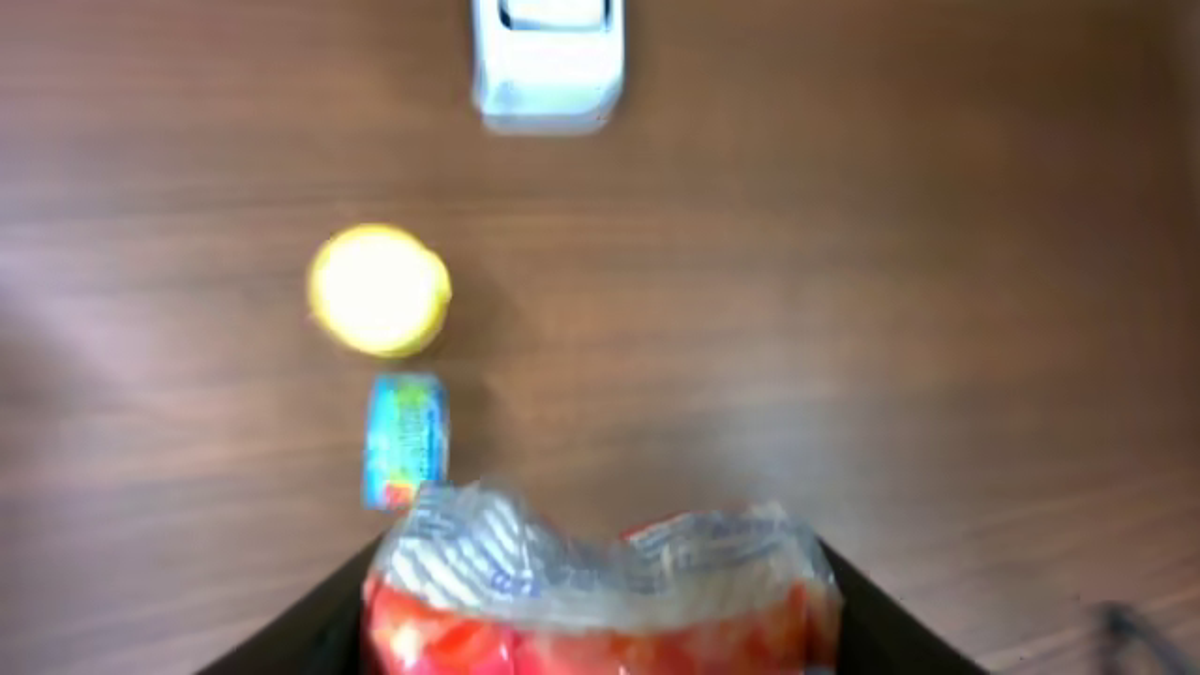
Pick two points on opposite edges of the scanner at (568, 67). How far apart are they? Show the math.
Real size ≈ 9.4 cm
Endpoints: (473, 67), (625, 67)
Apparent size = 625 - 473 = 152 px
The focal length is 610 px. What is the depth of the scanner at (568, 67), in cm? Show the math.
Distance from the camera = focal length * real size / apparent size = 610 * 9.4 / 152 = 37.7 cm
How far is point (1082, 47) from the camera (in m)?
0.622
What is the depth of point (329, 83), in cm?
37.7
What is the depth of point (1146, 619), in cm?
56.1
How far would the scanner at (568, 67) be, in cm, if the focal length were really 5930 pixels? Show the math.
Distance from the camera = focal length * real size / apparent size = 5930 * 9.4 / 152 = 366.7 cm
